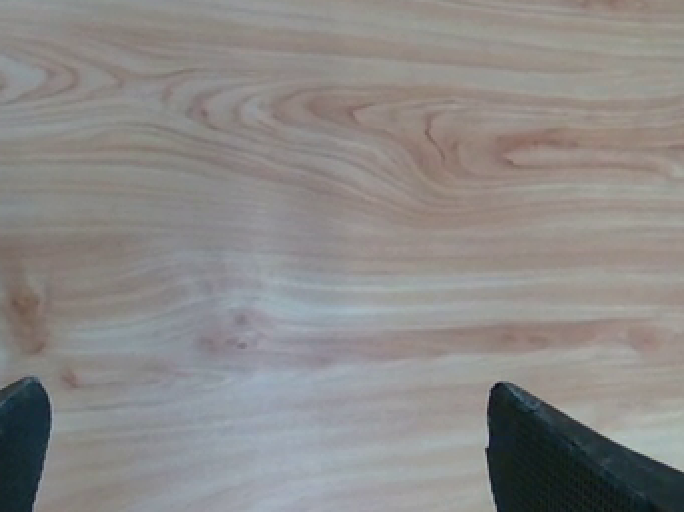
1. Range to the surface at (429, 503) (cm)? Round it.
Depth: 38 cm.
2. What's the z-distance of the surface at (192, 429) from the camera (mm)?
Around 332 mm.
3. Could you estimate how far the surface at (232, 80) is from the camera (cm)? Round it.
Approximately 35 cm.
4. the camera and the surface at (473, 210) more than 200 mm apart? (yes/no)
Yes.
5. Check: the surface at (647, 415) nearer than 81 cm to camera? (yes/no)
Yes.
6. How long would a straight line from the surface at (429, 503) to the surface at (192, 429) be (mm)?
Best guess: 126 mm.
